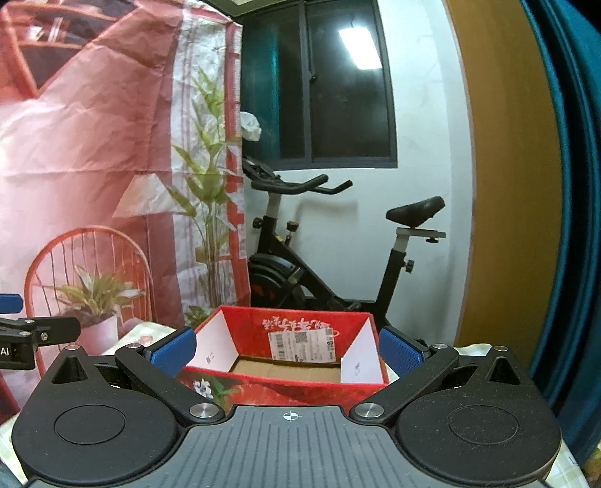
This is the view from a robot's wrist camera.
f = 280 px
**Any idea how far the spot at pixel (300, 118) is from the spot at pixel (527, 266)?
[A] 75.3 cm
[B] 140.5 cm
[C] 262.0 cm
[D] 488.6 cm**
B

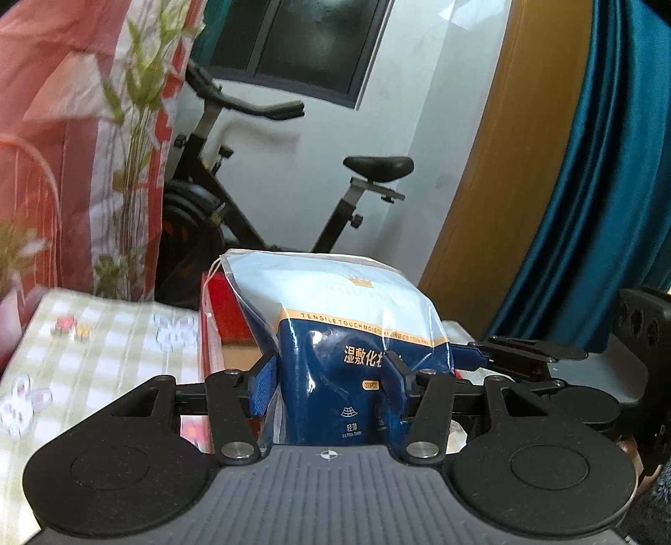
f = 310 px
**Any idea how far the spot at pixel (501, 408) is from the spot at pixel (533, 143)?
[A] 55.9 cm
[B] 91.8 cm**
B

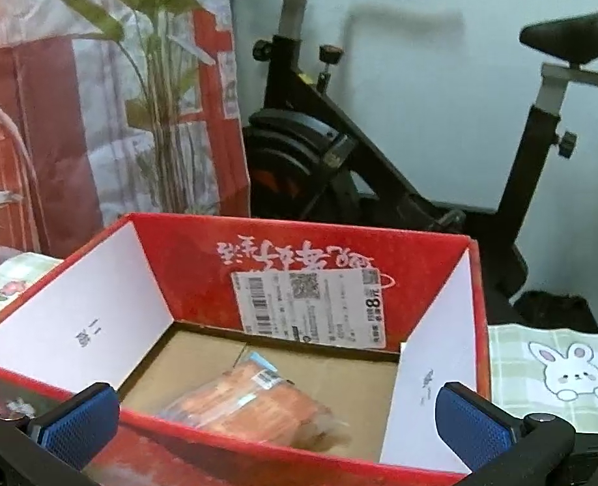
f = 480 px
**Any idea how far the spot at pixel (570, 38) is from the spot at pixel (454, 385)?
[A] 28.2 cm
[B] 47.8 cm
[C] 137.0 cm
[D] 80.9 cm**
D

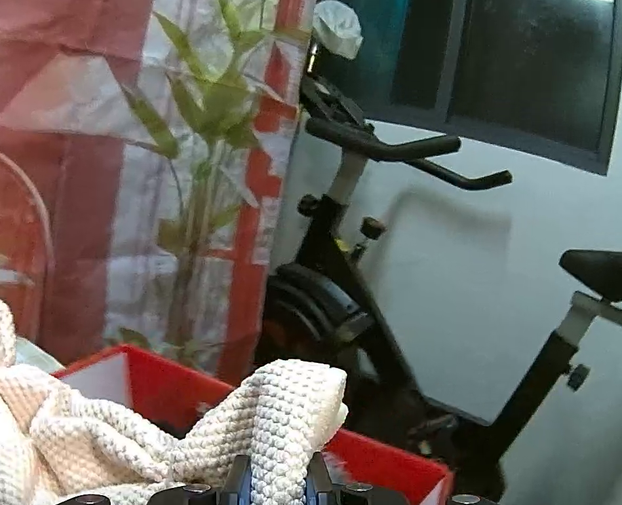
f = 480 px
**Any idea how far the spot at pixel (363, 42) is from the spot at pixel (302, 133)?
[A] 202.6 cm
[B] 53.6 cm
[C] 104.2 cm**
B

